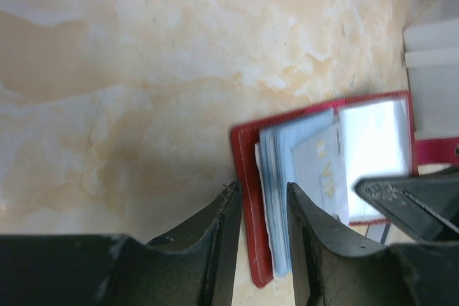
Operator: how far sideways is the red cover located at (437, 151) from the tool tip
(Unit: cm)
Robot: Close to 13.0 centimetres right.
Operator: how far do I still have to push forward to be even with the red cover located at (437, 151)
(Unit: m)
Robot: Close to 0.051 metres.
